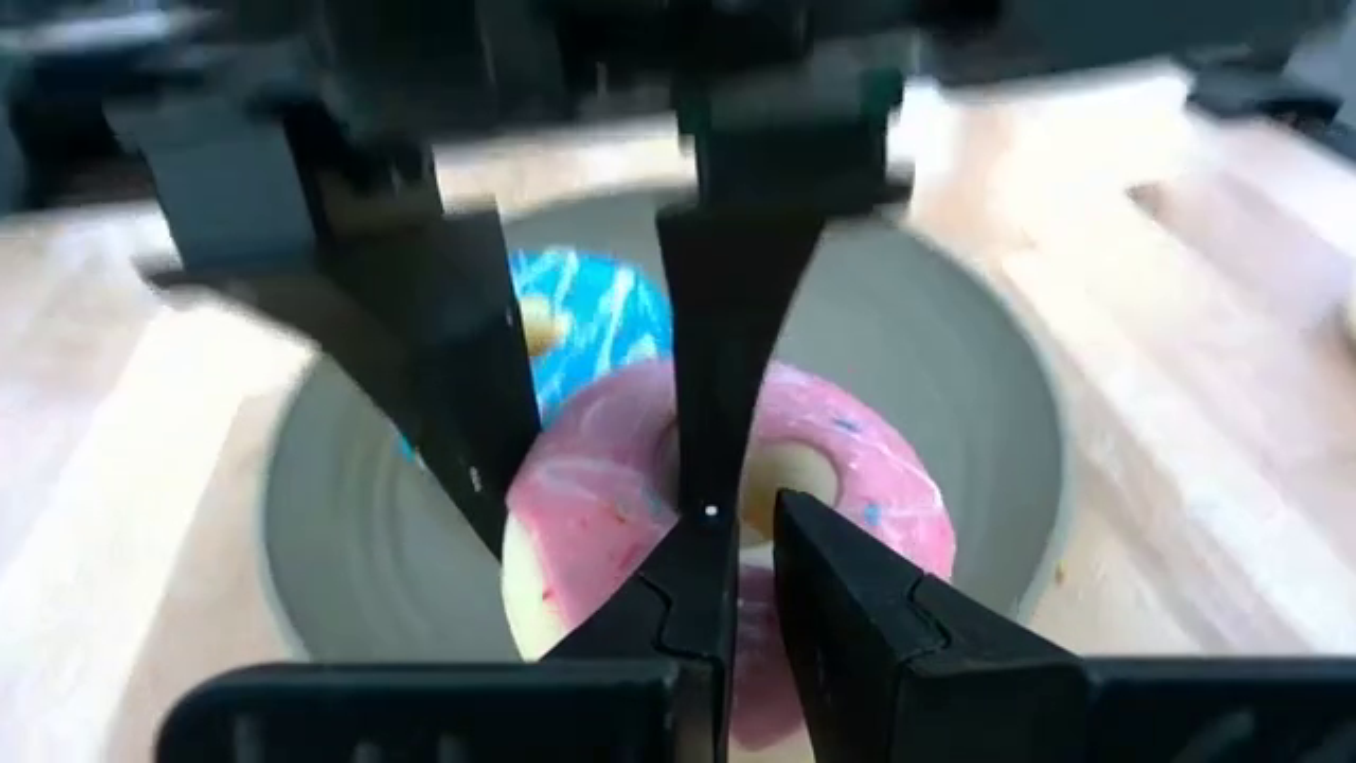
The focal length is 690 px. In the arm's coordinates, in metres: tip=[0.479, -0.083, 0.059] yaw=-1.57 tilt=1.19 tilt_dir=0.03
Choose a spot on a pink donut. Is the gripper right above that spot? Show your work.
Pink donut: at (848, 467)
Going straight down, the gripper lands at: (747, 684)
Gap right in the picture ~ 0.019 m
Gap up in the picture ~ 0.013 m
Picture right, in the arm's axes = (cos(yaw), sin(yaw)) = (cos(-1.57), sin(-1.57)) = (0.001, -1.000)
Picture up, in the arm's axes = (-sin(yaw), cos(yaw)) = (1.000, 0.001)
Move = gap right * picture right + gap up * picture up = 0.019 * (0.001, -1.000) + 0.013 * (1.000, 0.001) = (0.013, -0.019) m
Target = tip + move = (0.479, -0.083) + (0.013, -0.019) = (0.492, -0.102) m
Length of the move = sqrt(0.013**2 + (-0.019)**2) = 0.023 m
Lined up (within 0.02 m)? 0.023 >= 0.02, so no
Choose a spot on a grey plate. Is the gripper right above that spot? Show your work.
Grey plate: at (975, 361)
Going straight down, the gripper lands at: (747, 684)
Gap right in the picture ~ 0.069 m
Gap up in the picture ~ 0.080 m
Picture right, in the arm's axes = (cos(yaw), sin(yaw)) = (cos(-1.57), sin(-1.57)) = (0.001, -1.000)
Picture up, in the arm's axes = (-sin(yaw), cos(yaw)) = (1.000, 0.001)
Move = gap right * picture right + gap up * picture up = 0.069 * (0.001, -1.000) + 0.080 * (1.000, 0.001) = (0.080, -0.069) m
Target = tip + move = (0.479, -0.083) + (0.080, -0.069) = (0.559, -0.152) m
Length of the move = sqrt(0.080**2 + (-0.069)**2) = 0.106 m
Lined up (within 0.02 m)? 0.106 >= 0.02, so no
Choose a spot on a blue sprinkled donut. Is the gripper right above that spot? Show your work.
Blue sprinkled donut: at (583, 318)
Going straight down, the gripper lands at: (747, 684)
Gap right in the picture ~ -0.041 m
Gap up in the picture ~ 0.089 m
Picture right, in the arm's axes = (cos(yaw), sin(yaw)) = (cos(-1.57), sin(-1.57)) = (0.001, -1.000)
Picture up, in the arm's axes = (-sin(yaw), cos(yaw)) = (1.000, 0.001)
Move = gap right * picture right + gap up * picture up = -0.041 * (0.001, -1.000) + 0.089 * (1.000, 0.001) = (0.089, 0.041) m
Target = tip + move = (0.479, -0.083) + (0.089, 0.041) = (0.568, -0.042) m
Length of the move = sqrt(0.089**2 + 0.041**2) = 0.098 m
Lined up (within 0.02 m)? 0.098 >= 0.02, so no
